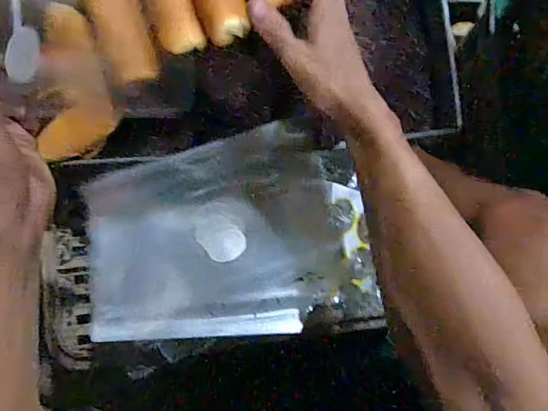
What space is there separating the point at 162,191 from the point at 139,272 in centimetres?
8.5

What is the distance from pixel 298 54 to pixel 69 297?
0.35m

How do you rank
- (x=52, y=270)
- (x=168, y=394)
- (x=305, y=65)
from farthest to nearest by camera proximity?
(x=52, y=270)
(x=168, y=394)
(x=305, y=65)

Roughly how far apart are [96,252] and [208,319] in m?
0.13

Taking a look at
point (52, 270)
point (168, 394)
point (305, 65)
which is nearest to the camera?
point (305, 65)

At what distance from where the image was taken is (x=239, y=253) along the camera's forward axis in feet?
1.55

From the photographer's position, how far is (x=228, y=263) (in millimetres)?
472

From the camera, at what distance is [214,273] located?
0.47 metres

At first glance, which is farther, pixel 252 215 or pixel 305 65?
pixel 252 215

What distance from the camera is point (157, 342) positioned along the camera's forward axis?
457 mm

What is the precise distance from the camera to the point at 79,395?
459mm

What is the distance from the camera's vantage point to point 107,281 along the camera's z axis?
0.45 metres

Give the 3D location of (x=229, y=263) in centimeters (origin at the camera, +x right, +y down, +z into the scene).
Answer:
(-4.6, 6.1, 47.2)

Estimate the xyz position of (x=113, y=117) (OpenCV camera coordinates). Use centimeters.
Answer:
(-15.4, -8.5, 44.3)

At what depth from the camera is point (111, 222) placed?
1.490 feet

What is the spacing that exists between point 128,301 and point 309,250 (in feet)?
0.62

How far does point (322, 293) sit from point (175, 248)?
15.9 centimetres

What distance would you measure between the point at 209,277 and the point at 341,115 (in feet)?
0.73

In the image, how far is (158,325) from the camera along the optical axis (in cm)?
45.9

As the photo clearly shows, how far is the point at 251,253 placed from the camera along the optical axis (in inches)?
18.67

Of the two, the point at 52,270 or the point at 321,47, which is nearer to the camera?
the point at 321,47

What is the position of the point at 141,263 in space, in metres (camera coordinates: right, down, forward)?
(-0.134, 0.058, 0.463)

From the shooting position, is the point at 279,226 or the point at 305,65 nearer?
the point at 305,65
